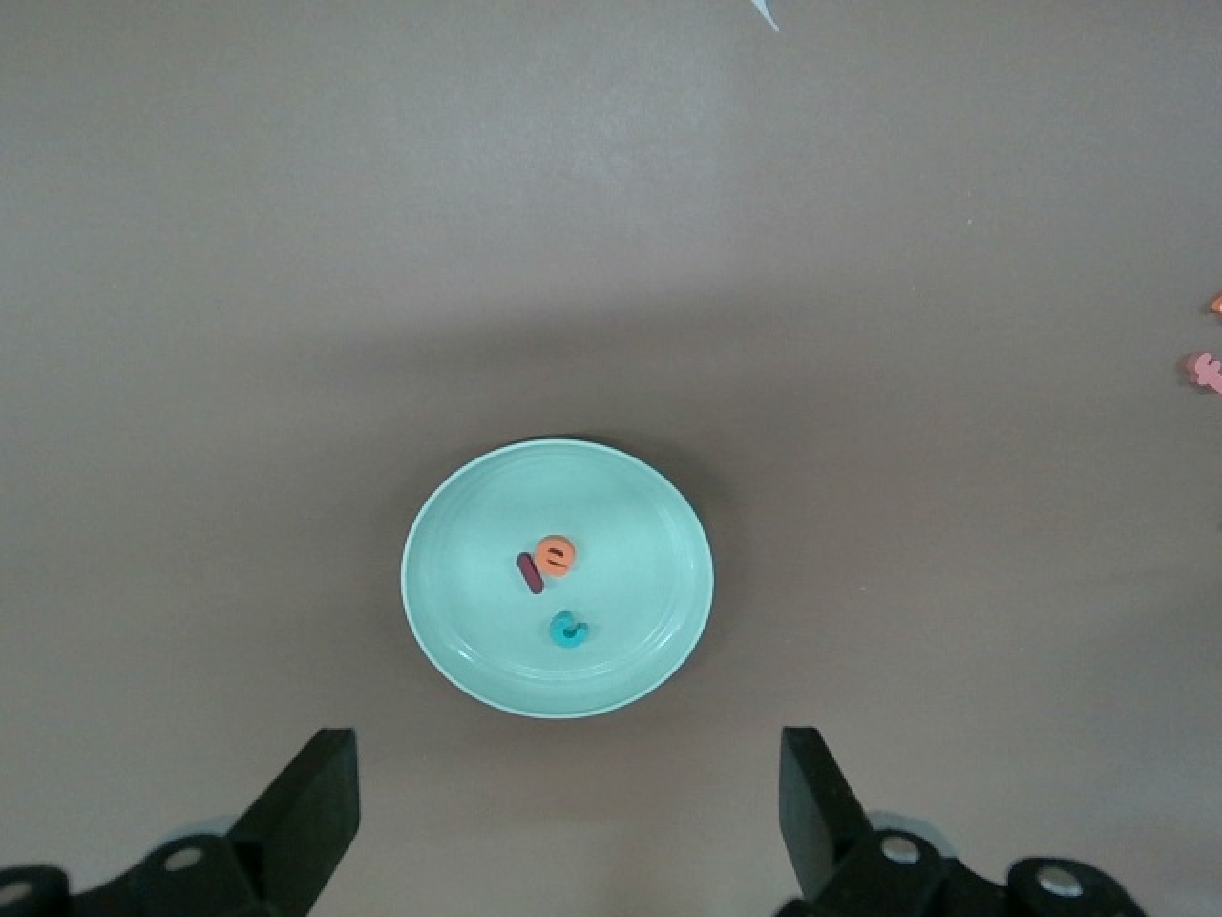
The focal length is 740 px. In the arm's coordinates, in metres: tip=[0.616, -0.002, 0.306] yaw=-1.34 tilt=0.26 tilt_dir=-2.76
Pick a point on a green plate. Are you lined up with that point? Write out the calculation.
Green plate: at (631, 554)
Going straight down, the gripper lands at: (578, 395)
Error right in the image ≈ 0.031 m
Error up in the image ≈ -0.106 m
Image right, in the arm's axes = (cos(yaw), sin(yaw)) = (cos(-1.34), sin(-1.34)) = (0.229, -0.973)
Image up, in the arm's axes = (-sin(yaw), cos(yaw)) = (0.973, 0.229)
Move = error right * image right + error up * image up = 0.031 * (0.229, -0.973) + (-0.106) * (0.973, 0.229) = (-0.096, -0.054) m
New position = tip + move = (0.616, -0.002) + (-0.096, -0.054) = (0.520, -0.056) m
Length of the move = sqrt((-0.096)^2 + (-0.054)^2) = 0.110 m
Lined up (within 0.02 m)? 0.110 >= 0.02, so no
